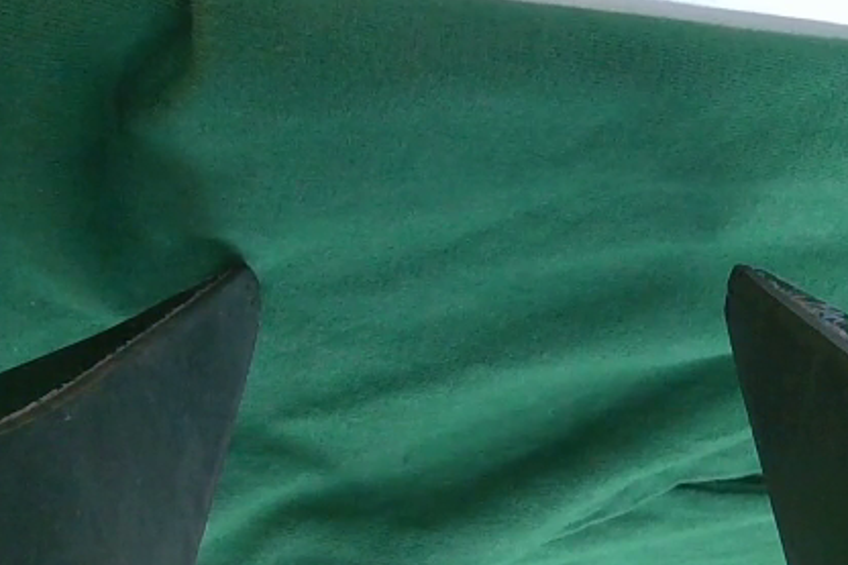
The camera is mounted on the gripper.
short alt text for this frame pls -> Open gripper over wrinkled green fabric
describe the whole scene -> Two dark gripper fingers come in from the lower left and right, spread apart. Behind them, wrinkled green fabric fills nearly the whole view, with soft folds and shadows. A pale strip shows past the fabric's edge at the top right.
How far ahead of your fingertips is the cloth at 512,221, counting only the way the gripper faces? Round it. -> 1cm.
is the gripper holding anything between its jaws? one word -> No
